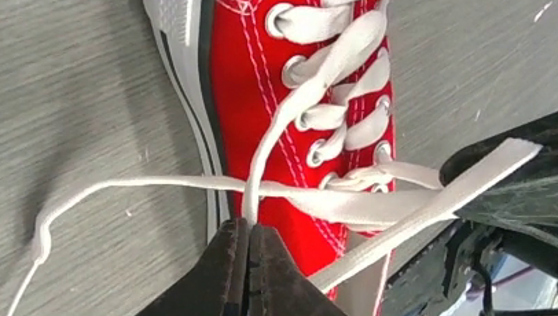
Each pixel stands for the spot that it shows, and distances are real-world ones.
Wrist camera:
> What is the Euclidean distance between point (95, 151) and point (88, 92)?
About 2.1 cm
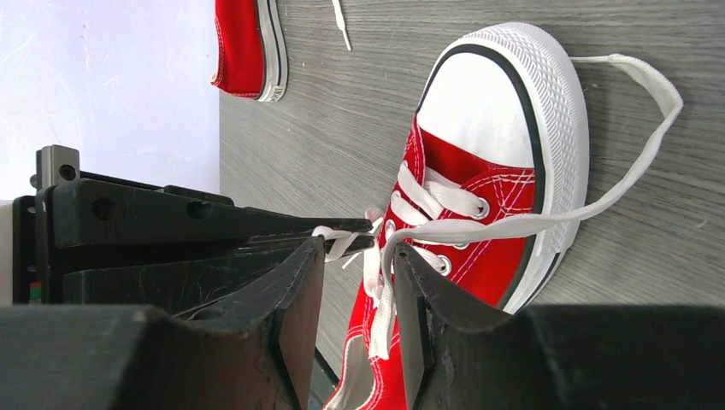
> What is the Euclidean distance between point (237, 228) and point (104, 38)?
About 56.1 cm
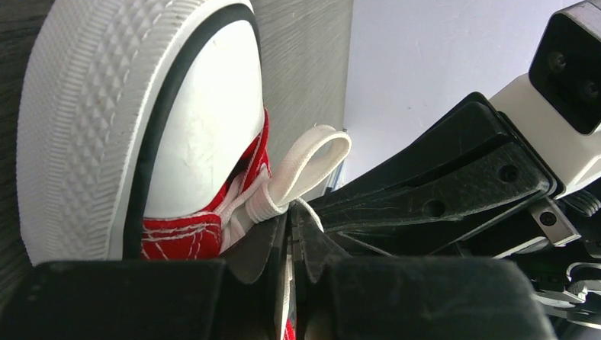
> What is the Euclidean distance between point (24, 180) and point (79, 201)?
About 1.3 cm
